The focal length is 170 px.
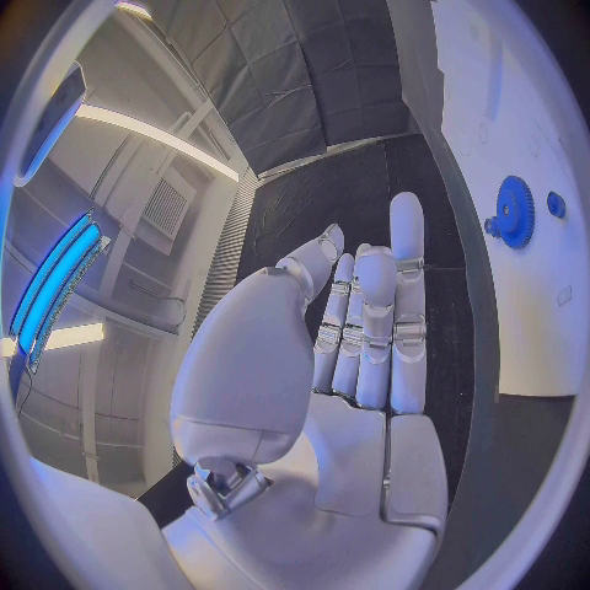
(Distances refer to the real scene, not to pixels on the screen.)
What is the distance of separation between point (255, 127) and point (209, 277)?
940 millimetres

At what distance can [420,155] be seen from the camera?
63.2 cm

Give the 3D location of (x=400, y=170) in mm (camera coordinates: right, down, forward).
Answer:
(516, -516, 673)

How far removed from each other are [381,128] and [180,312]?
1.84 meters

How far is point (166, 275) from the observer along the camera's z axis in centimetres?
121.5

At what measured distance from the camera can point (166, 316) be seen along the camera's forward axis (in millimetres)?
1211

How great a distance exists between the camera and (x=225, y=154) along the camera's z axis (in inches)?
79.70

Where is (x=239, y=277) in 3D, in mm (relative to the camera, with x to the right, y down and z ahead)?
(-376, -96, 1008)

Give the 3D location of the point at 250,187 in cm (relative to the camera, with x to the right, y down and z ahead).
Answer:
(-42.8, -76.3, 131.5)

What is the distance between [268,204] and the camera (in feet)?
3.56

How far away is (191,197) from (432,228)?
1962 millimetres

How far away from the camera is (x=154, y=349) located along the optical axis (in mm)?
1146

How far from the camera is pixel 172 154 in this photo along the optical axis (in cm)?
86.1

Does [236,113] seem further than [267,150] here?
No

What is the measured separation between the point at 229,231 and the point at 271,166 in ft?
1.78

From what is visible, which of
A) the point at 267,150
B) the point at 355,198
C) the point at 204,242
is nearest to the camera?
the point at 355,198

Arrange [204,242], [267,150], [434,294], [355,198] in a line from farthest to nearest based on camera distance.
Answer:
[204,242], [267,150], [355,198], [434,294]

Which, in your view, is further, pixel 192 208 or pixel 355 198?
pixel 192 208

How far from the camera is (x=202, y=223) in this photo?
1.46 m

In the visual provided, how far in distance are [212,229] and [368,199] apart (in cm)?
137.1

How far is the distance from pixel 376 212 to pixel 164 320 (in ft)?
5.58

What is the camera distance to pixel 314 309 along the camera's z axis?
70.1cm

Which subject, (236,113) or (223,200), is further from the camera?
(223,200)
